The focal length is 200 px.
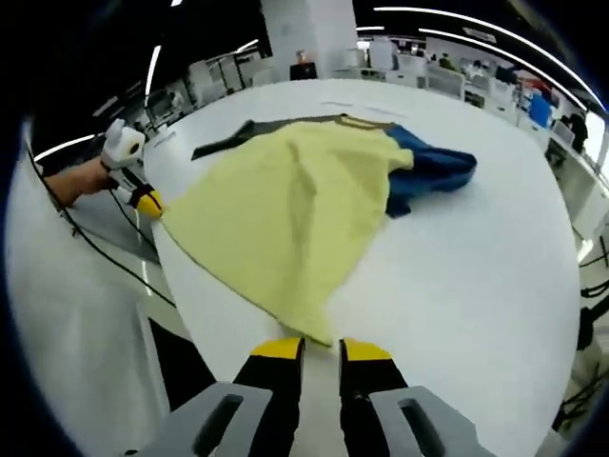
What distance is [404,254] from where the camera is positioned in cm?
16.3

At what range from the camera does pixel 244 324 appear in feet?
0.48

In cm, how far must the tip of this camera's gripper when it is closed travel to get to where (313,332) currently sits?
1.6

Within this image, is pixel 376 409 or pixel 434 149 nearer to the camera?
pixel 376 409

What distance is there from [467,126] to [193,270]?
0.60 m

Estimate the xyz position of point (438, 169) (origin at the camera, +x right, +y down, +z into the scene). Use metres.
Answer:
(0.155, -0.092, 0.207)

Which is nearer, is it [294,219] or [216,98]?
[294,219]

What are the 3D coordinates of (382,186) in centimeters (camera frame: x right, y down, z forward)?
(7.4, -6.3, 20.7)

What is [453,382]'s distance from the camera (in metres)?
0.09

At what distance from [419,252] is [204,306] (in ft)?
0.66

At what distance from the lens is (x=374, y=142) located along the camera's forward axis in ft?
0.90

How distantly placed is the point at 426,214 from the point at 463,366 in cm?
14.8

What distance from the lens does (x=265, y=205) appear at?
0.23 meters

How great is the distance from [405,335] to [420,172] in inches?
7.49

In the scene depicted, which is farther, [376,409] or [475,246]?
[475,246]

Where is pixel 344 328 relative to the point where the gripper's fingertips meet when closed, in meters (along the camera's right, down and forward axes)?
(0.010, 0.006, 0.007)

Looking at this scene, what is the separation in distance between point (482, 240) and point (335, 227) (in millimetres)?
156

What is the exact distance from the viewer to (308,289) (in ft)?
0.51

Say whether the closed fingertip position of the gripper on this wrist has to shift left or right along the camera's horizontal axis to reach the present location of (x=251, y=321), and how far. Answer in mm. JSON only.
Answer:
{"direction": "left", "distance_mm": 62}

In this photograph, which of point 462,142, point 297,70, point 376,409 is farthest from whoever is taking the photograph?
point 297,70

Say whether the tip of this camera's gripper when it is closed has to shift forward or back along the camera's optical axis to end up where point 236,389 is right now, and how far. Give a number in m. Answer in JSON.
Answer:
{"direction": "back", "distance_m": 0.073}

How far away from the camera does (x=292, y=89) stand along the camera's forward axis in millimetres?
741

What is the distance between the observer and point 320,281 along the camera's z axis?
0.16 m

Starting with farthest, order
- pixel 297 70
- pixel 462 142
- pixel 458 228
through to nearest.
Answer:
pixel 297 70
pixel 462 142
pixel 458 228

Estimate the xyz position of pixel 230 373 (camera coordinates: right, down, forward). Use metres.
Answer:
(-0.065, 0.101, 0.123)

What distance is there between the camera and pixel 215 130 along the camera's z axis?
0.52 m

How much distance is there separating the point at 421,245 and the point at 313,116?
1.305 feet
